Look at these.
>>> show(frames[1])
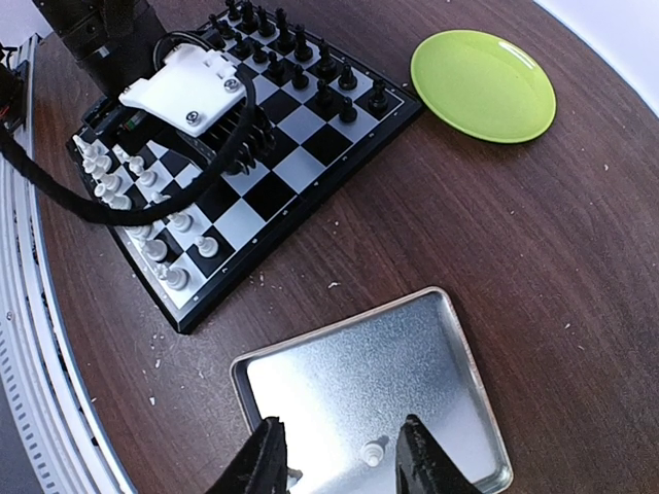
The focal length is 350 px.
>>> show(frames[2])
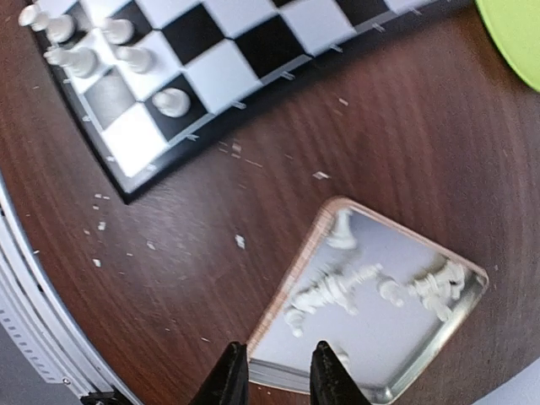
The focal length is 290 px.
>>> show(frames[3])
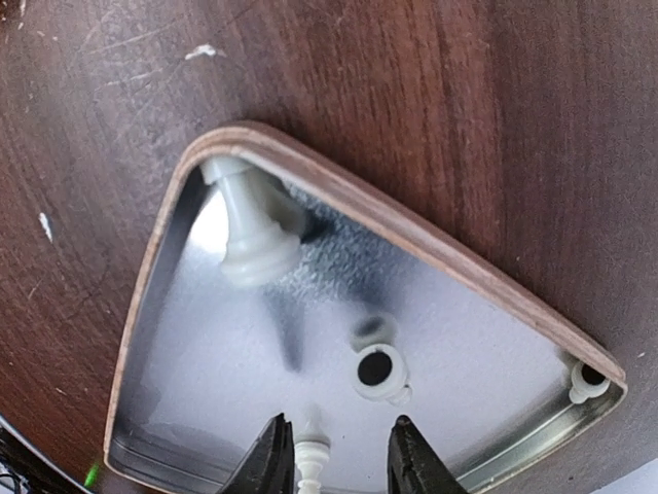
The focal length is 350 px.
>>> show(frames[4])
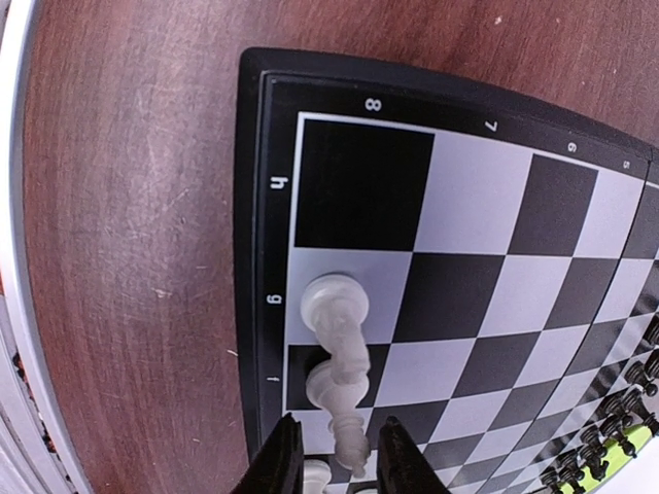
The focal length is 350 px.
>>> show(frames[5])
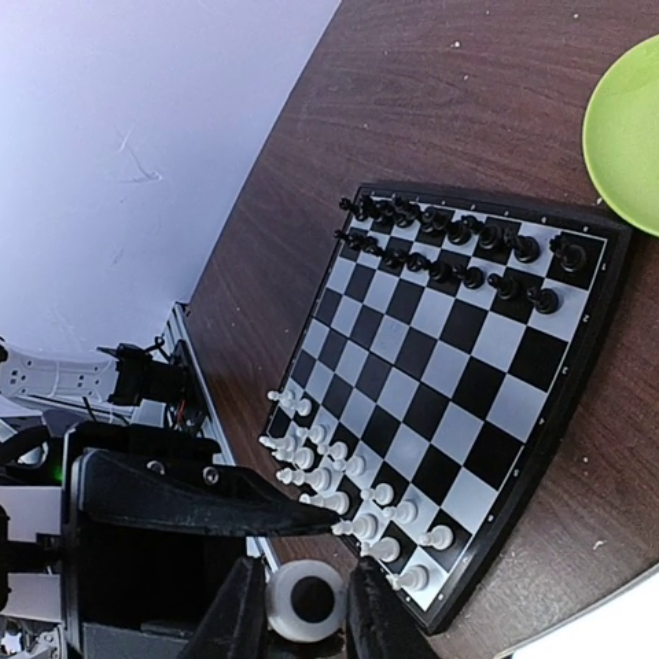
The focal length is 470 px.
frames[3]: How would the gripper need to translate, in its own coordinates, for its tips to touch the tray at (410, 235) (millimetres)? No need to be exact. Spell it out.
thirteen millimetres right; sixty-two millimetres up; one millimetre back
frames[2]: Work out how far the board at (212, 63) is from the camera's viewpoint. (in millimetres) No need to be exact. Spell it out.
one hundred forty-five millimetres
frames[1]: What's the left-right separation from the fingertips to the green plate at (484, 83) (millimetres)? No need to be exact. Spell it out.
one hundred forty-eight millimetres right
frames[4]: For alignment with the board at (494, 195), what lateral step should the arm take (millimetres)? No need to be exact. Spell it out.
forty-two millimetres right
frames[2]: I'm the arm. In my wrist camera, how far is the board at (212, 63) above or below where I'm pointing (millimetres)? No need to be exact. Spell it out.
ninety-nine millimetres up
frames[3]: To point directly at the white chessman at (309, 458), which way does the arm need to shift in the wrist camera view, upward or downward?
down
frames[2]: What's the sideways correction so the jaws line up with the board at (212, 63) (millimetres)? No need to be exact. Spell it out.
thirty-seven millimetres left
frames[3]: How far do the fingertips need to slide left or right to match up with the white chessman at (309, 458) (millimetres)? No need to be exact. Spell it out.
eleven millimetres left
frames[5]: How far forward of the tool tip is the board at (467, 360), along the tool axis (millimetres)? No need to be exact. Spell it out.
one hundred ninety-six millimetres
